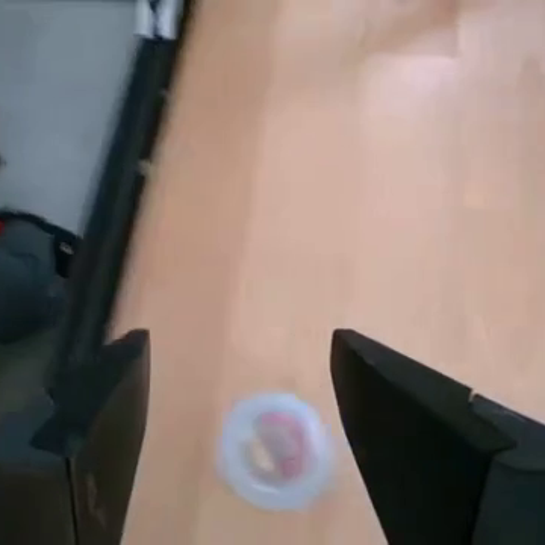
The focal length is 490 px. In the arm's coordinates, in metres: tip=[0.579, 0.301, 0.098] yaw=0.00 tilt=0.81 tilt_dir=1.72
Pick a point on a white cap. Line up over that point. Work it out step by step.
White cap: pixel (274, 451)
Where the gripper would land: (263, 423)
Offset right in the picture ≈ 0.004 m
Offset up in the picture ≈ -0.011 m
Picture right, in the arm's axes = (cos(yaw), sin(yaw)) = (cos(0.00), sin(0.00)) = (1.000, 0.000)
Picture up, in the arm's axes = (-sin(yaw), cos(yaw)) = (0.000, 1.000)
Move = offset right × picture right + offset up × picture up = 0.004 × (1.000, 0.000) + (-0.011) × (0.000, 1.000) = (0.004, -0.011) m
Goal = tip + move = (0.579, 0.301) + (0.004, -0.011) = (0.583, 0.290) m
Length of the move = √(0.004² + (-0.011)²) = 0.012 m
Lined up before the move (within 0.02 m)? 0.012 < 0.02, so yes
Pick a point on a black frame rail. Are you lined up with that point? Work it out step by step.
Black frame rail: pixel (117, 197)
Where the gripper would land: (263, 423)
Offset right in the picture ≈ -0.065 m
Offset up in the picture ≈ 0.105 m
Picture right, in the arm's axes = (cos(yaw), sin(yaw)) = (cos(0.00), sin(0.00)) = (1.000, 0.000)
Picture up, in the arm's axes = (-sin(yaw), cos(yaw)) = (0.000, 1.000)
Move = offset right × picture right + offset up × picture up = -0.065 × (1.000, 0.000) + 0.105 × (0.000, 1.000) = (-0.065, 0.105) m
Goal = tip + move = (0.579, 0.301) + (-0.065, 0.105) = (0.514, 0.406) m
Length of the move = √((-0.065)² + 0.105²) = 0.123 m
Lined up (within 0.02 m)? 0.123 ≥ 0.02, so no
